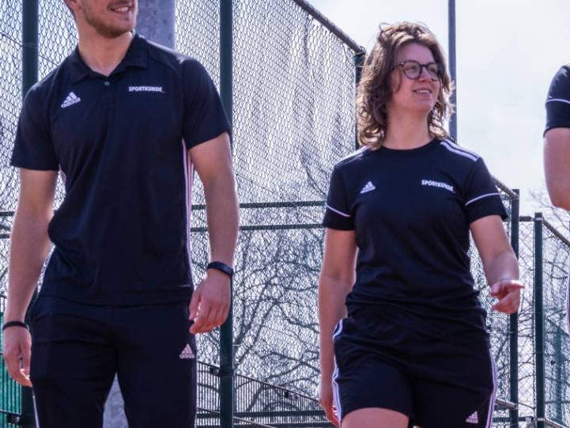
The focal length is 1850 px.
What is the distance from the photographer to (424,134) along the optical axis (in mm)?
6284

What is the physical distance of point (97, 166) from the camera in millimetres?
5530

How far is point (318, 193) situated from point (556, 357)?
5.32 meters

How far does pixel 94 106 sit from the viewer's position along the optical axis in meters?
5.62

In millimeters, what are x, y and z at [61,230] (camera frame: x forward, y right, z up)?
(5592, -670, -50)

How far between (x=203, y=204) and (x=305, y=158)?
950mm

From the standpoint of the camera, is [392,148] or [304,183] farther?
[304,183]

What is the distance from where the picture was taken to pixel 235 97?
9790 mm

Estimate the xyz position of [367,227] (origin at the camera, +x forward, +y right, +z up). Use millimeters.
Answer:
(6104, 272, -44)

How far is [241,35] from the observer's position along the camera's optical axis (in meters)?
9.98

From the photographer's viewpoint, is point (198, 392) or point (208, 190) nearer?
point (208, 190)

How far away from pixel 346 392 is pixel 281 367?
184 inches

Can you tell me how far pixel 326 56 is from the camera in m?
11.4

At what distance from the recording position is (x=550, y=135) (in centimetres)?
594

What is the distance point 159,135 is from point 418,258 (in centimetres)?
102

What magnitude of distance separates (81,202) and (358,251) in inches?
45.2

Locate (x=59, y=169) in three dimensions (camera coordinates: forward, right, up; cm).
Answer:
(587, -71, 14)

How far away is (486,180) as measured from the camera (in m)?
6.14

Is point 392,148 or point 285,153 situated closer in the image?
point 392,148

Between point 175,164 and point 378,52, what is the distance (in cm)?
115

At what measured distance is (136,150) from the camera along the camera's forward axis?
5.51 metres
